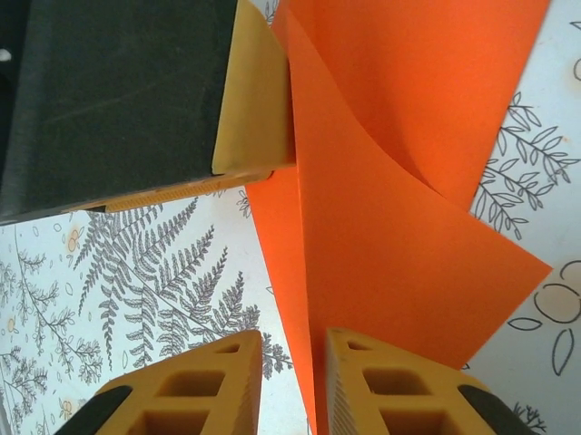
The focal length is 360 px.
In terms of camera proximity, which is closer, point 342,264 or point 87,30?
point 87,30

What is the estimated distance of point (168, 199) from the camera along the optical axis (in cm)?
13.1

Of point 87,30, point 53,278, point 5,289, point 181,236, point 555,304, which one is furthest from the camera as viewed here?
point 5,289

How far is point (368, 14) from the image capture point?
0.120 m

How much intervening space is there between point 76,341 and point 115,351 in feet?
0.131

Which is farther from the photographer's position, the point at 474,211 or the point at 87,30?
the point at 474,211

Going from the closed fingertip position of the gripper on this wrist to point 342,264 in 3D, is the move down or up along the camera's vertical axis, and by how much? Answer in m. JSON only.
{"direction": "up", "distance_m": 0.020}

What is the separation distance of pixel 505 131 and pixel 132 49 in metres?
0.093

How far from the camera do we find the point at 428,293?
0.328 ft

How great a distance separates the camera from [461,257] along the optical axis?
97mm

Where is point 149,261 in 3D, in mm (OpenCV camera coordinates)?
(-70, 22, 175)

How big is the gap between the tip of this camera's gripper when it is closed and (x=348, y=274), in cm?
2.6

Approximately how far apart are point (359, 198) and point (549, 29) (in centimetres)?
6.7

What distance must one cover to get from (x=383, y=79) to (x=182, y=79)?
7.3 centimetres

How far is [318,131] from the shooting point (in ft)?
0.316

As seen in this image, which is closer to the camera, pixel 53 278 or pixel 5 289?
pixel 53 278

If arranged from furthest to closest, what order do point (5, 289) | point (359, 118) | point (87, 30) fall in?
point (5, 289)
point (359, 118)
point (87, 30)

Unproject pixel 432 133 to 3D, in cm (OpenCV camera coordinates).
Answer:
(4.2, -2.5, 10.6)

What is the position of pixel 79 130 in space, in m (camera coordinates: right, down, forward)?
(-0.036, -0.015, 0.060)

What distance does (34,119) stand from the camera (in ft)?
0.191

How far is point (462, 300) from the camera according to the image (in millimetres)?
96

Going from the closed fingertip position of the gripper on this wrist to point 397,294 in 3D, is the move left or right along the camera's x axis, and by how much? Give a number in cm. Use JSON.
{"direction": "right", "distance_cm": 3.0}

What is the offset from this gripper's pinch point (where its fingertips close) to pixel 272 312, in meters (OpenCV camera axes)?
(-0.007, 0.001, 0.038)

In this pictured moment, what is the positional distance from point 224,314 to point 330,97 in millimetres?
94

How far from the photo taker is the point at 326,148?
0.099 metres

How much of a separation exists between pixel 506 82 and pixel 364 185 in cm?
4.7

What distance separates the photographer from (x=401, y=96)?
0.367ft
